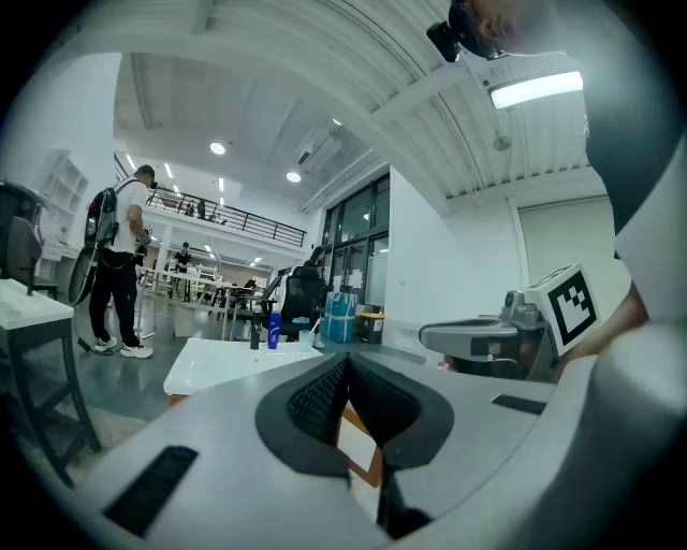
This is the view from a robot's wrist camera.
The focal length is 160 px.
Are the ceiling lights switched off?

No, they're lit.

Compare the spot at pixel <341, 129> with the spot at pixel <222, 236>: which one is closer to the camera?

the spot at pixel <341, 129>

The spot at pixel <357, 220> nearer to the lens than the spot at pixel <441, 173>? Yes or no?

no

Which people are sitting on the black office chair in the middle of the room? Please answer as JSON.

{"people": [], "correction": "The black office chair is empty; nobody is sitting on it."}

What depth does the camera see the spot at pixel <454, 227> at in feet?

about 7.5 feet

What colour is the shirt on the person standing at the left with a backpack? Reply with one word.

White

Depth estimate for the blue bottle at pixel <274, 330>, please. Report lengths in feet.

about 2.3 feet

